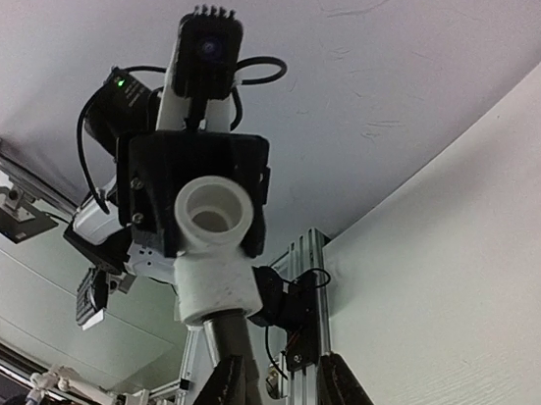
Is the distance from the camera to the fitting located at (x=214, y=269) smaller than the distance from the camera to the point at (x=504, y=66)?
yes
Give an estimate of the distance between the fitting located at (x=214, y=269) and the point at (x=90, y=360).
105.3 in
From this vantage point, how far off is the point at (x=90, y=360)?
84.0 in
Which one is closer to the lens, the point at (x=180, y=176) or the point at (x=455, y=381), in this image?
the point at (x=180, y=176)
Is the point at (x=439, y=303) in excess of 7 in from the lens?
yes
From the camera, how far is the point at (x=98, y=54)?
19.1 in
